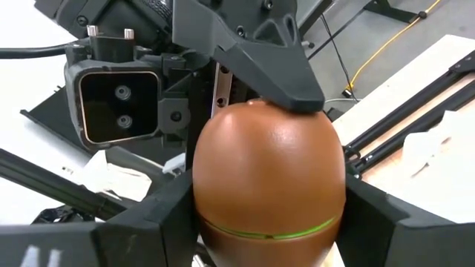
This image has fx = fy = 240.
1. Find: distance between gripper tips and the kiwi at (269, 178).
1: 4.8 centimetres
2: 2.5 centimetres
1: 4.8 centimetres
